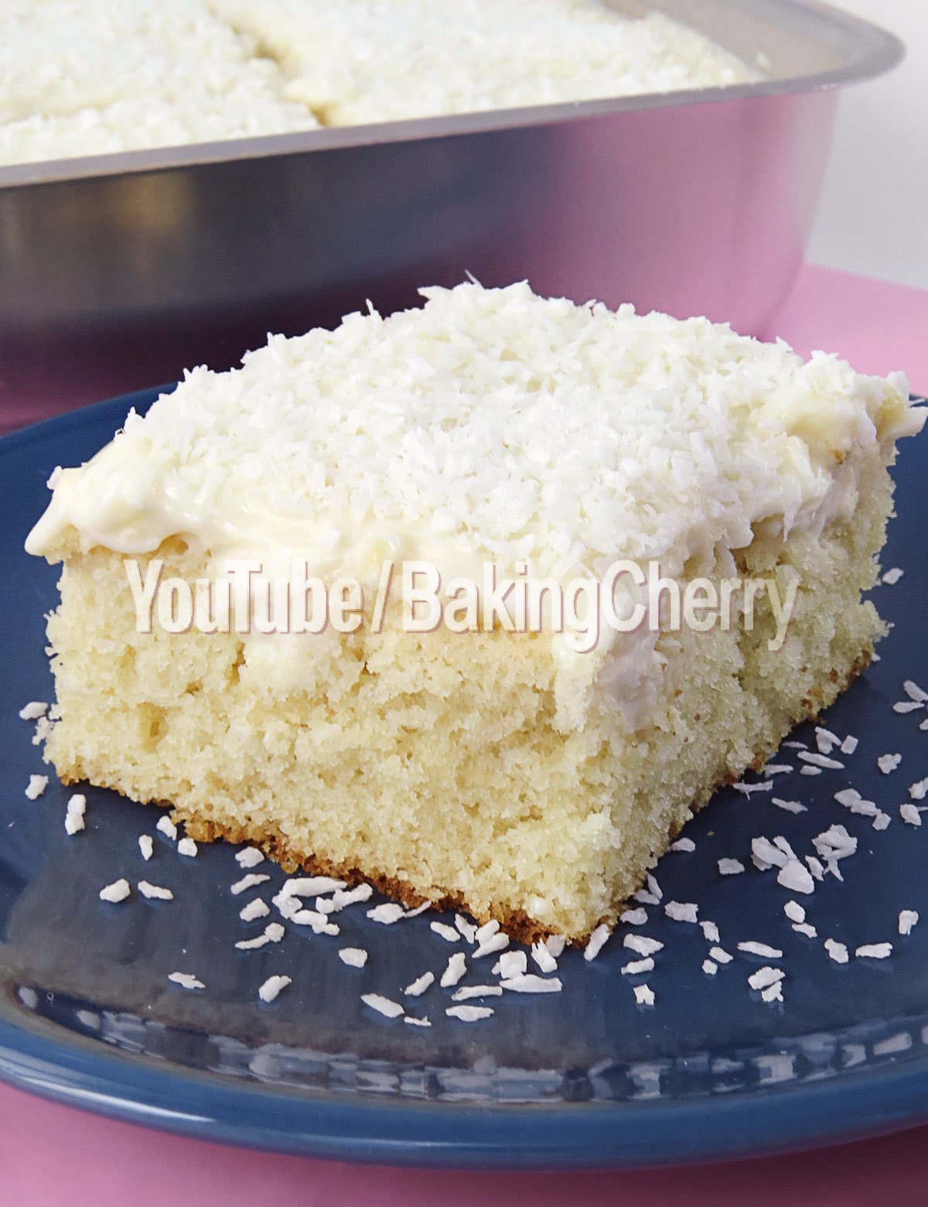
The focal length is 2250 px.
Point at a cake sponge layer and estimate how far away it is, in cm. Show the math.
Location: (445, 736)
Opposite edges: (47, 748), (868, 658)
Size in the image = √((868 − 47)² + (748 − 658)²) = 826 px
Real size ≈ 9.2 cm
Distance = focal length × real size / size in the image = 2250 × 9.2 / 826 = 25.1 cm
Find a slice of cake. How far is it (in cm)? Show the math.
Location: (456, 502)
Opposite edges: (58, 665), (885, 514)
Size in the image = √((885 − 58)² + (665 − 514)²) = 841 px
Real size ≈ 9.3 cm
Distance = focal length × real size / size in the image = 2250 × 9.3 / 841 = 24.9 cm
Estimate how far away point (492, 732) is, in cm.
23.9
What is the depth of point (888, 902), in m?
0.244
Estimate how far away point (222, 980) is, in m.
0.233
